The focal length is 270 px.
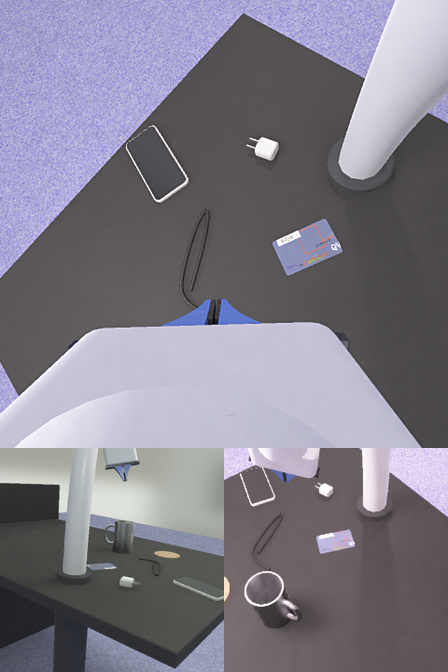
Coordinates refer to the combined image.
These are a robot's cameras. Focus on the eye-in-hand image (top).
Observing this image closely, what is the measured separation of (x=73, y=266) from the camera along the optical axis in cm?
49.0

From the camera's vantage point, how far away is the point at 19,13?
185.6cm

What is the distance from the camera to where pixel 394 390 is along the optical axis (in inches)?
12.80

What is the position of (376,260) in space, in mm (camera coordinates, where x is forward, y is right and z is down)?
(362, 208, 49)

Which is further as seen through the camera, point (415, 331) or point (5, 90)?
point (5, 90)

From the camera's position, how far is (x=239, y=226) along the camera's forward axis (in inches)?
16.75

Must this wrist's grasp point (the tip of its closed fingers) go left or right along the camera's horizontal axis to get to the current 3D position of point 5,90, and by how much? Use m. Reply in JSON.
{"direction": "left", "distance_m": 1.319}

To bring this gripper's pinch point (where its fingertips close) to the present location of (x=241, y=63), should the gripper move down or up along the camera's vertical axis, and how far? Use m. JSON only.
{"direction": "up", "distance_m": 0.338}

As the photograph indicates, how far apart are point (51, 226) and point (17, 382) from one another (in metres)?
0.266

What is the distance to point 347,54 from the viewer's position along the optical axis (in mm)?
1165

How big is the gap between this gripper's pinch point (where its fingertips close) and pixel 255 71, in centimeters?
46.3

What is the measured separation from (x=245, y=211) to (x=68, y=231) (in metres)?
0.330

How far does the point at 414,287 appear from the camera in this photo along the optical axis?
0.343m

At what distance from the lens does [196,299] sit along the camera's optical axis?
0.417 metres

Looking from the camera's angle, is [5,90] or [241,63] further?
[5,90]

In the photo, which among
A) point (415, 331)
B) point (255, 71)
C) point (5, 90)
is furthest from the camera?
point (5, 90)

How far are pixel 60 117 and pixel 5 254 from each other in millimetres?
770

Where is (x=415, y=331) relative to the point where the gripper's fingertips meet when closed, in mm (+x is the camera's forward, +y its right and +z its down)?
(180, 246, 89)

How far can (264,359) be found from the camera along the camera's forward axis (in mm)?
76

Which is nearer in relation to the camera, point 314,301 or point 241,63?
point 314,301

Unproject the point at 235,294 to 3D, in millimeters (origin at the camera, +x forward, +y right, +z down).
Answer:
(404, 16, 105)

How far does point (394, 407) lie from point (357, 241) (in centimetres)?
20.5

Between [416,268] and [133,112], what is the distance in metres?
1.426

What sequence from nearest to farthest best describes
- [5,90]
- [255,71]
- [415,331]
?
[415,331] < [255,71] < [5,90]

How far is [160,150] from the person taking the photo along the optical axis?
1.599ft

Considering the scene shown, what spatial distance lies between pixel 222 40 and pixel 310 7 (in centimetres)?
109.3

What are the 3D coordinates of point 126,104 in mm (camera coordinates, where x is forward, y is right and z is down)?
(1432, -504, -622)
